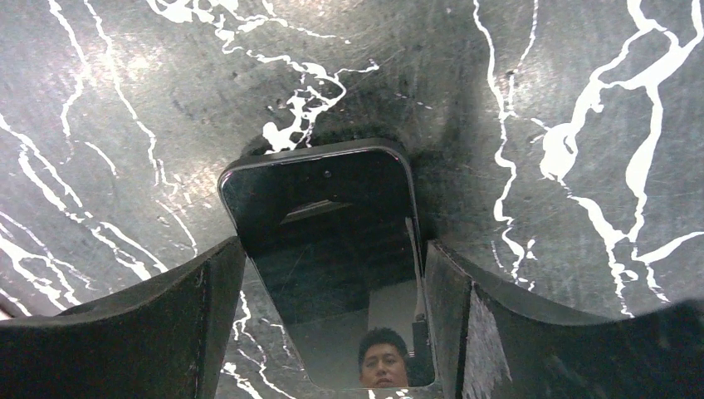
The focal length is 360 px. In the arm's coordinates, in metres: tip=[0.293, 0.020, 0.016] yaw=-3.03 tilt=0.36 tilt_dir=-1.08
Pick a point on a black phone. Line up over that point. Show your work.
Black phone: at (324, 216)
Going straight down, the gripper lands at: (333, 245)
Offset right in the image ≈ -0.002 m
Offset up in the image ≈ 0.018 m
Image right, in the arm's axes = (cos(yaw), sin(yaw)) = (cos(-3.03), sin(-3.03)) = (-0.994, -0.111)
Image up, in the arm's axes = (-sin(yaw), cos(yaw)) = (0.111, -0.994)
Move = offset right × image right + offset up × image up = -0.002 × (-0.994, -0.111) + 0.018 × (0.111, -0.994) = (0.004, -0.018) m
Goal = tip + move = (0.293, 0.020) + (0.004, -0.018) = (0.297, 0.002) m
Length of the move = √(0.004² + (-0.018)²) = 0.018 m
Lined up before moving (within 0.02 m)? 0.018 < 0.02, so yes
